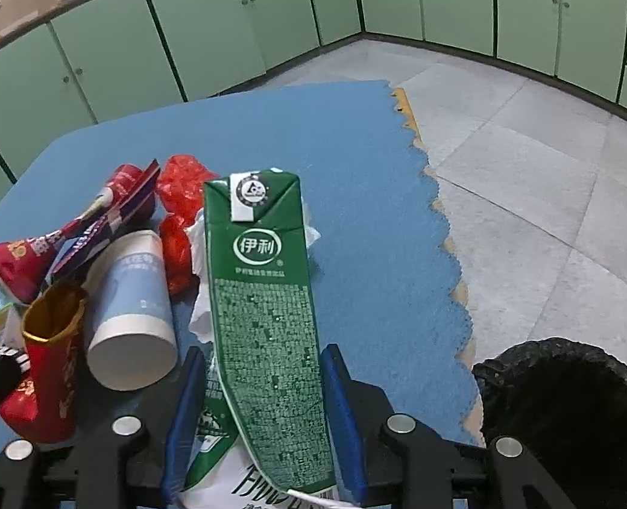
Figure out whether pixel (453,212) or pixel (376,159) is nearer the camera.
pixel (376,159)

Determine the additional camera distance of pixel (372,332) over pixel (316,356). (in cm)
8.6

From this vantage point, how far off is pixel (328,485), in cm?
9.6

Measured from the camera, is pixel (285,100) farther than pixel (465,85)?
No

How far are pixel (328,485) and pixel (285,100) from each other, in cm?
40.8

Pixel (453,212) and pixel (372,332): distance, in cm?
87.9

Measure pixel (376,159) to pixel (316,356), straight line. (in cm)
22.1

